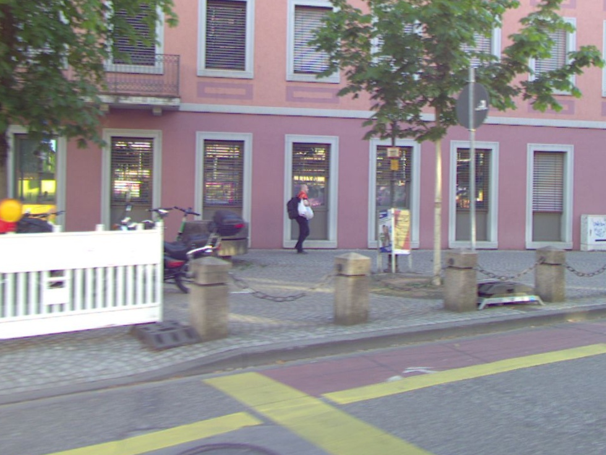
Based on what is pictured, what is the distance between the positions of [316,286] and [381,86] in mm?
3341

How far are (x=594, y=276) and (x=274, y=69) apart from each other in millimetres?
9073

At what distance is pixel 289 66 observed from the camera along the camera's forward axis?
16.3 m

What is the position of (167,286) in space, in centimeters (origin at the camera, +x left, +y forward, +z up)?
(201, 896, -84)

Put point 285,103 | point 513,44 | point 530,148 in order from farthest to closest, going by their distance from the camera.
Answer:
1. point 530,148
2. point 285,103
3. point 513,44

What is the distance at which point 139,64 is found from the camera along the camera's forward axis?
602 inches

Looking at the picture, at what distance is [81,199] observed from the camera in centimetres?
1520

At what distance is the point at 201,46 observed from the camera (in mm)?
15742

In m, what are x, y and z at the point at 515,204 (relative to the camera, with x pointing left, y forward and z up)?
(-6.15, 18.15, 0.66)

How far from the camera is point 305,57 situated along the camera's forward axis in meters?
16.5

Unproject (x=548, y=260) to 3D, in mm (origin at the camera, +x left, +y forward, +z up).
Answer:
(-3409, 8793, -437)

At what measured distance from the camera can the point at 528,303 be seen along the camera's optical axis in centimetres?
821

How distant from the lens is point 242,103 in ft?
52.6

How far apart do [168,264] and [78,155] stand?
7.83 m

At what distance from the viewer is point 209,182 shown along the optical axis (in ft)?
53.1

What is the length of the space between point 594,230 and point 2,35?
54.2 ft

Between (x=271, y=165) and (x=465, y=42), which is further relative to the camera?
(x=271, y=165)

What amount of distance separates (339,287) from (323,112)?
1038cm

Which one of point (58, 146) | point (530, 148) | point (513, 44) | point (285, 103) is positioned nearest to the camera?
point (513, 44)

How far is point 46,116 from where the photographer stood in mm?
9502

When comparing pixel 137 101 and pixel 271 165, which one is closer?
pixel 137 101

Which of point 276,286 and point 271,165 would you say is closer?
point 276,286

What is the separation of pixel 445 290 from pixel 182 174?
9548 millimetres
